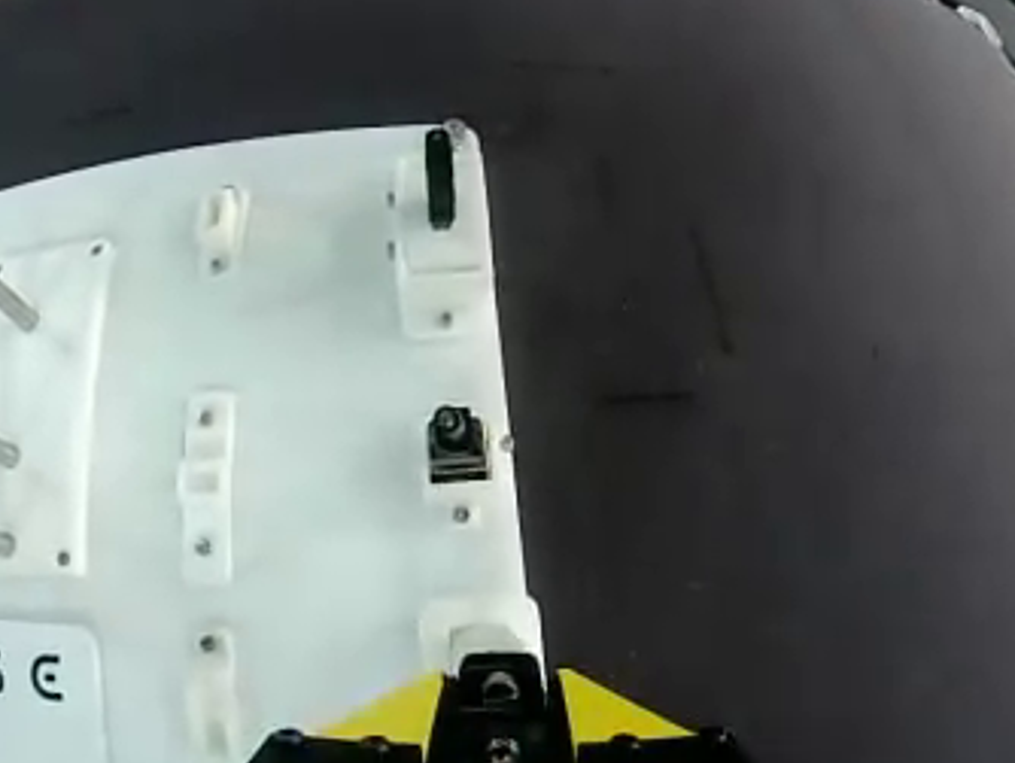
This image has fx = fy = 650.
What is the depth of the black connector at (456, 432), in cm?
18.0
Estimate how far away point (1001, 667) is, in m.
0.212
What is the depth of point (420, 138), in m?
0.223
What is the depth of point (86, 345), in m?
0.179
